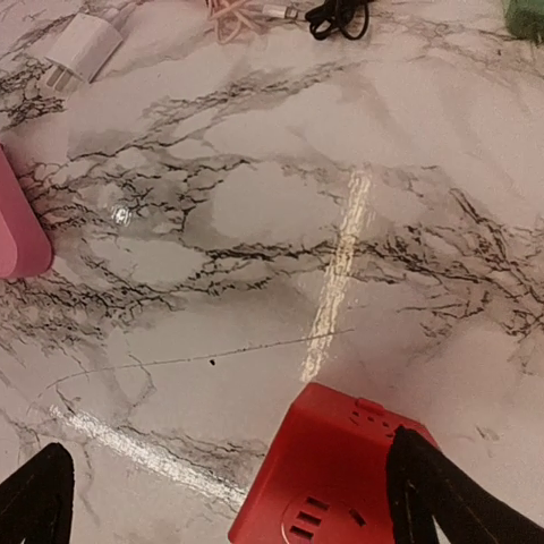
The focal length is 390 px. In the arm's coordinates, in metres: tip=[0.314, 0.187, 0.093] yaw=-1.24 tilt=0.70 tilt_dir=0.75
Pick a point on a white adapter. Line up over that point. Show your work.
White adapter: pixel (90, 40)
Going straight down, the gripper lands at: (283, 409)
Offset right in the picture ≈ -0.112 m
Offset up in the picture ≈ 0.227 m
Picture right, in the arm's axes = (cos(yaw), sin(yaw)) = (cos(-1.24), sin(-1.24)) = (0.325, -0.946)
Picture up, in the arm's axes = (-sin(yaw), cos(yaw)) = (0.946, 0.325)
Move = offset right · picture right + offset up · picture up = -0.112 · (0.325, -0.946) + 0.227 · (0.946, 0.325) = (0.178, 0.180) m
New position = tip + move = (0.314, 0.187) + (0.178, 0.180) = (0.492, 0.367) m
Length of the move = √(0.178² + 0.180²) = 0.253 m
Lined up before the move (within 0.02 m)? 0.253 ≥ 0.02, so no
